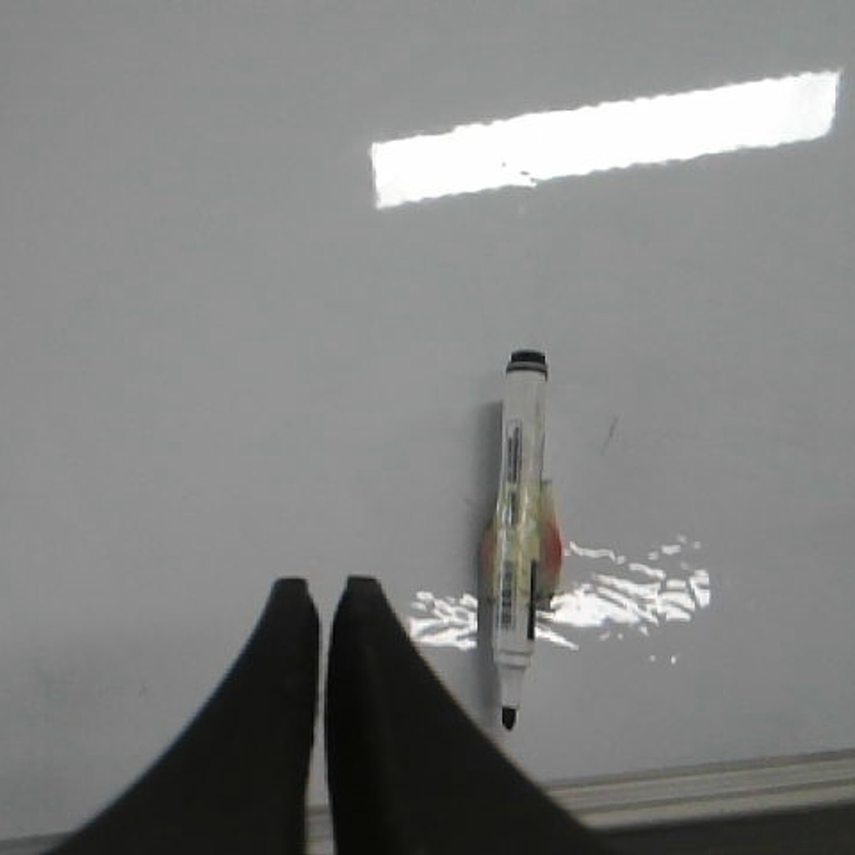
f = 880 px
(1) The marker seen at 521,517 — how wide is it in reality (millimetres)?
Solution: Around 16 millimetres, I'd say.
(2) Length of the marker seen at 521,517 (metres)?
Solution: My estimate is 0.135 metres.
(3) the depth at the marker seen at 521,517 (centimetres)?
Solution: About 31.7 centimetres from the camera.
